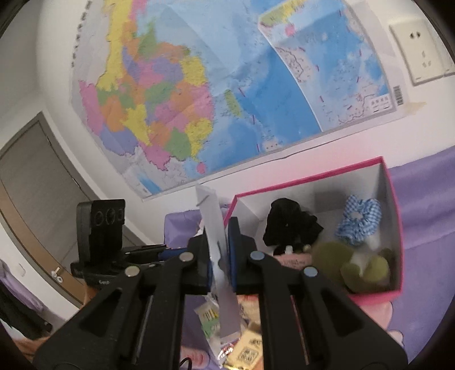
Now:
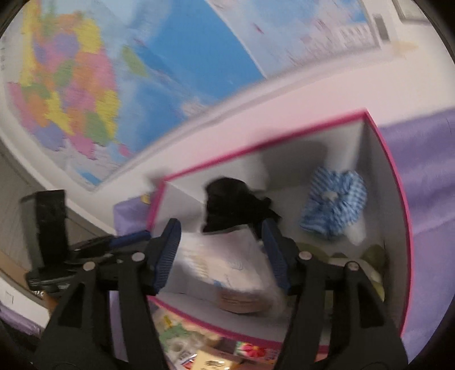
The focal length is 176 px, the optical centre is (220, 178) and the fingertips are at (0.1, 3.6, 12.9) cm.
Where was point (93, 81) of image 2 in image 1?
[190, 108]
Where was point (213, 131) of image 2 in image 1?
[281, 164]
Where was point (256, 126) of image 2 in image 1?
[311, 165]
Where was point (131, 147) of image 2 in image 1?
[209, 166]
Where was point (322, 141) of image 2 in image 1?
[354, 177]
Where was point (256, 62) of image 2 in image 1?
[318, 121]
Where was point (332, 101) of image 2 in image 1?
[362, 150]
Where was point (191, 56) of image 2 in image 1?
[277, 110]
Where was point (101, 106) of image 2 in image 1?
[192, 129]
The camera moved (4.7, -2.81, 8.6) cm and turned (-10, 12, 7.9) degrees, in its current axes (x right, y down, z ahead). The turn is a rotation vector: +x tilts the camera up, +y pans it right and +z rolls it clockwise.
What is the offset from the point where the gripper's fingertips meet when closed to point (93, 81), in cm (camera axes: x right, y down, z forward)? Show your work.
Same point in image 1: (190, 108)
Lens distortion: too large to triangulate
Depth ~ 17.3 cm
Right of the camera ~ -18.3 cm
Down from the camera ~ -13.9 cm
Offset = (right, down, depth) - fingertips = (-18.3, -13.9, 17.3) - (0.1, 3.6, 12.9) = (-18.4, -17.5, 4.4) cm
Would closing now pinch that exact spot? no
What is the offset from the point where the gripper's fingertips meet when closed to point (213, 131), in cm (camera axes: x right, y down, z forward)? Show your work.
Same point in image 1: (281, 164)
Lens distortion: too large to triangulate
Depth ~ 21.8 cm
Right of the camera ~ -0.9 cm
Down from the camera ~ -6.0 cm
Offset = (right, down, depth) - fingertips = (-0.9, -6.0, 21.8) - (0.1, 3.6, 12.9) = (-1.0, -9.6, 8.9) cm
Would closing now pinch that exact spot? no
